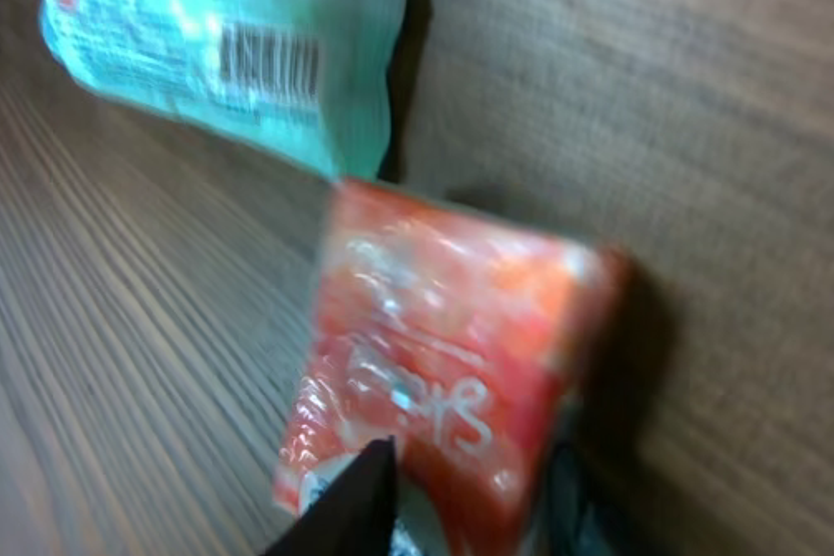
How far forward must the end effector still travel before its fingertips draw level with the red-orange snack packet seen at (465,301)?
Answer: Roughly 0.006 m.
Check whether the green packet seen at (247,52) sits less than 0.041 m away from the jaw tips. True or false?
Answer: false
Up or down, in the image from the gripper's camera, to point the fingers at the red-orange snack packet seen at (465,301)?
Answer: Looks like up.
